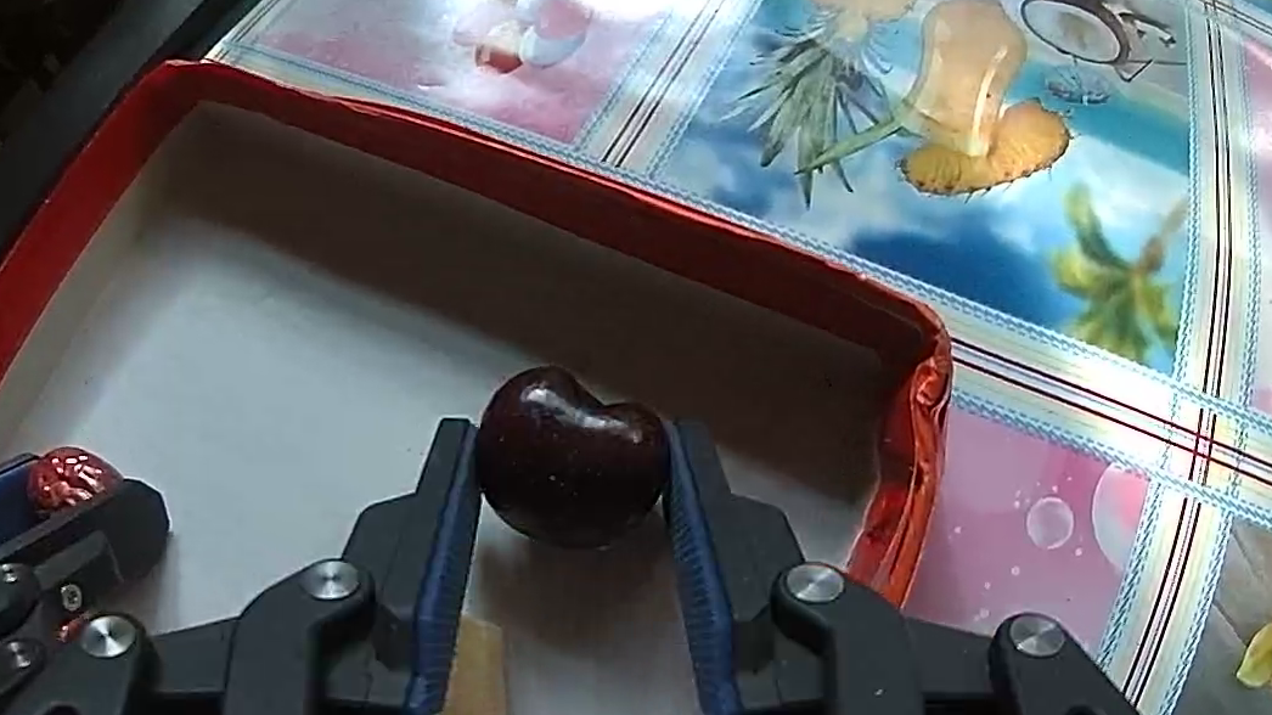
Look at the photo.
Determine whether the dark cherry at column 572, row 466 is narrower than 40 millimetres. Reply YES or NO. YES
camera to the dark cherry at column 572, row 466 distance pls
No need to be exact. 0.11 metres
